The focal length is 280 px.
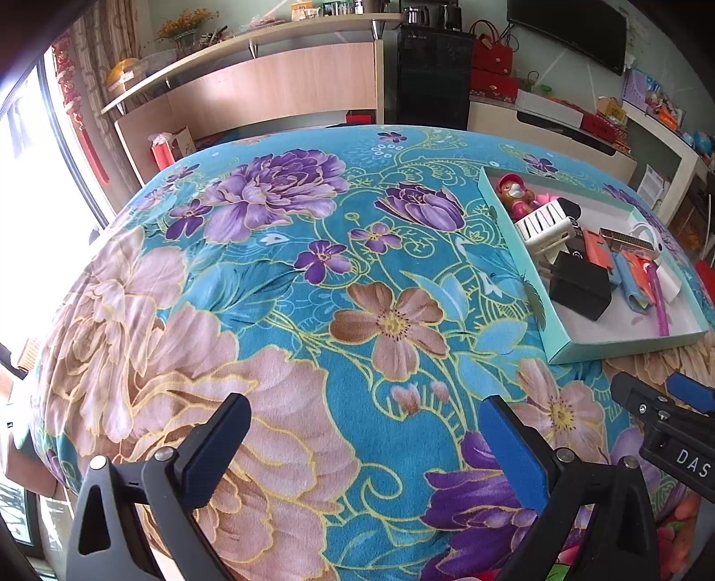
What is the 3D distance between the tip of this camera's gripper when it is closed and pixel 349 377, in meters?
0.032

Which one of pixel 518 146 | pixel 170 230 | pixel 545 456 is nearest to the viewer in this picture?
pixel 545 456

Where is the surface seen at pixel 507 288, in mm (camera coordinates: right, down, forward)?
(115, -21, 196)

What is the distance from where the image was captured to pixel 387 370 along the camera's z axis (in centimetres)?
16.3

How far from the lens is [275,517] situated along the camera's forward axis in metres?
0.115

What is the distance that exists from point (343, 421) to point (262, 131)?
1856 millimetres

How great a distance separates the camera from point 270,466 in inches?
5.21

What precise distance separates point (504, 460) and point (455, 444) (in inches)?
2.26

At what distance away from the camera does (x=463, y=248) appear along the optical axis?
8.83 inches

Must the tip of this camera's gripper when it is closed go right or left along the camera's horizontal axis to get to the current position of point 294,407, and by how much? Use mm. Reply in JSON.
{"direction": "left", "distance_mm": 40}

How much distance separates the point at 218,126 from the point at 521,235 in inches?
67.82

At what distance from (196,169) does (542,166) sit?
58.2 cm

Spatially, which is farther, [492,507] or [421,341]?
[421,341]

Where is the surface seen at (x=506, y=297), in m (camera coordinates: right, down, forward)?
(0.110, -0.013, 0.191)

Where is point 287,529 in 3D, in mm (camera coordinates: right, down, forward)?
(-41, 116, 111)

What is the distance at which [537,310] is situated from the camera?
171mm

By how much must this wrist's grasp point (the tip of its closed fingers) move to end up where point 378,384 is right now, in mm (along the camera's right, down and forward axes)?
(10, 6, 28)

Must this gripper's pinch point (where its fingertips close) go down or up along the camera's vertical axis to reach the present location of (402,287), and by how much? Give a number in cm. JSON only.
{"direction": "up", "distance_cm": 5.5}

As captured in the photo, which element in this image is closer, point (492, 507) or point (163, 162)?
point (492, 507)

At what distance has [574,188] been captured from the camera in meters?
0.256

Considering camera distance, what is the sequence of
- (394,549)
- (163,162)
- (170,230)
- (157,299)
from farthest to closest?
1. (163,162)
2. (170,230)
3. (157,299)
4. (394,549)

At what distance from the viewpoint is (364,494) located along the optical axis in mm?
123

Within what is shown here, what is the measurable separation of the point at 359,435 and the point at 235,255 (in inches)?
7.43

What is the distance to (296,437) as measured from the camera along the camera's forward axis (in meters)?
0.142

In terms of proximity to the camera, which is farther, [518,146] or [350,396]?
[518,146]

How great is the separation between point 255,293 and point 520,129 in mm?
1527

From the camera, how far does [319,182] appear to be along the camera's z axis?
297 mm
